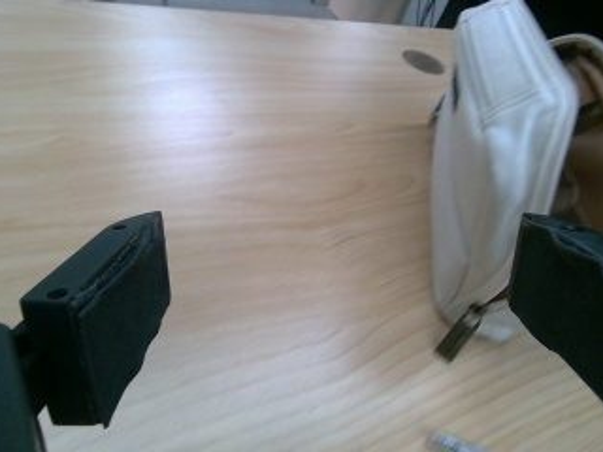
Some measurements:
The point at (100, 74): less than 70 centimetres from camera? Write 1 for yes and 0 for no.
1
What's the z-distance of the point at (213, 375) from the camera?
17.1 centimetres
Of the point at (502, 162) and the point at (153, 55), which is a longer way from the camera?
the point at (153, 55)
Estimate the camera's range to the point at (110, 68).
29.1 centimetres
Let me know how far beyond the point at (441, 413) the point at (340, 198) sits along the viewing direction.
7.7 centimetres
